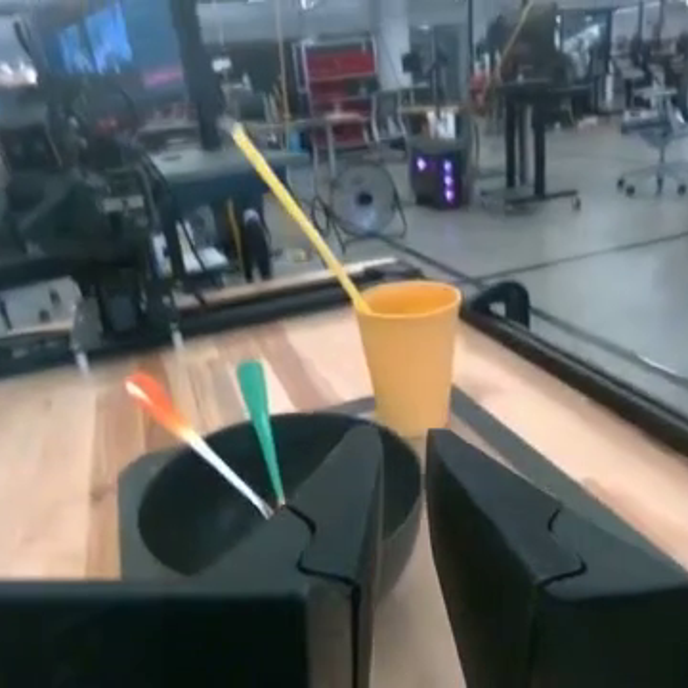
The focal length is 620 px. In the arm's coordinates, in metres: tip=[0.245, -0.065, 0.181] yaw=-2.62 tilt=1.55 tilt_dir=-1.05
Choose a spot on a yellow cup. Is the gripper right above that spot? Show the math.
Yellow cup: pixel (409, 323)
Spot straight below the gripper: below the picture
Error right in the picture ~ 0.027 m
Error up in the picture ~ 0.312 m
Picture right, in the arm's axes = (cos(yaw), sin(yaw)) = (cos(-2.62), sin(-2.62)) = (-0.867, -0.498)
Picture up, in the arm's axes = (-sin(yaw), cos(yaw)) = (0.498, -0.867)
Move = error right * picture right + error up * picture up = 0.027 * (-0.867, -0.498) + 0.312 * (0.498, -0.867) = (0.132, -0.284) m
New position = tip + move = (0.245, -0.065) + (0.132, -0.284) = (0.377, -0.349) m
Length of the move = sqrt(0.132**2 + (-0.284)**2) = 0.313 m
Lined up (within 0.02 m)? 0.313 >= 0.02, so no
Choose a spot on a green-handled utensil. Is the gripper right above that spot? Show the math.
Green-handled utensil: pixel (253, 385)
Spot straight below the gripper: below the picture
Error right in the picture ~ -0.077 m
Error up in the picture ~ 0.255 m
Picture right, in the arm's axes = (cos(yaw), sin(yaw)) = (cos(-2.62), sin(-2.62)) = (-0.867, -0.498)
Picture up, in the arm's axes = (-sin(yaw), cos(yaw)) = (0.498, -0.867)
Move = error right * picture right + error up * picture up = -0.077 * (-0.867, -0.498) + 0.255 * (0.498, -0.867) = (0.194, -0.183) m
New position = tip + move = (0.245, -0.065) + (0.194, -0.183) = (0.439, -0.248) m
Length of the move = sqrt(0.194**2 + (-0.183)**2) = 0.267 m
Lined up (within 0.02 m)? 0.267 >= 0.02, so no
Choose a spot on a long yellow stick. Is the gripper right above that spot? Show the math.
Long yellow stick: pixel (316, 239)
Spot straight below the gripper: below the picture
Error right in the picture ~ -0.033 m
Error up in the picture ~ 0.332 m
Picture right, in the arm's axes = (cos(yaw), sin(yaw)) = (cos(-2.62), sin(-2.62)) = (-0.867, -0.498)
Picture up, in the arm's axes = (-sin(yaw), cos(yaw)) = (0.498, -0.867)
Move = error right * picture right + error up * picture up = -0.033 * (-0.867, -0.498) + 0.332 * (0.498, -0.867) = (0.194, -0.271) m
New position = tip + move = (0.245, -0.065) + (0.194, -0.271) = (0.439, -0.336) m
Length of the move = sqrt(0.194**2 + (-0.271)**2) = 0.333 m
Lined up (within 0.02 m)? 0.333 >= 0.02, so no
